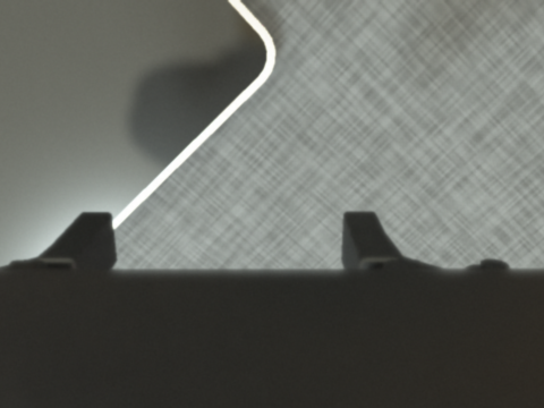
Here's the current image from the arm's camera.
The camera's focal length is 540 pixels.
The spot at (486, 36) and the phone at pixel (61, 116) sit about 129 millimetres from each other.
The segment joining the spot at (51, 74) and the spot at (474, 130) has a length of 130 millimetres.
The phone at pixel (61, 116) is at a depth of 162 millimetres.
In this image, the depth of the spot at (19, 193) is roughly 170 millimetres.
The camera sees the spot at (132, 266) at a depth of 187 millimetres.
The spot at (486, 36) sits 163 millimetres from the camera.
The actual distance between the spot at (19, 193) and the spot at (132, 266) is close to 43 millimetres.
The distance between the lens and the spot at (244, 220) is 182 millimetres.
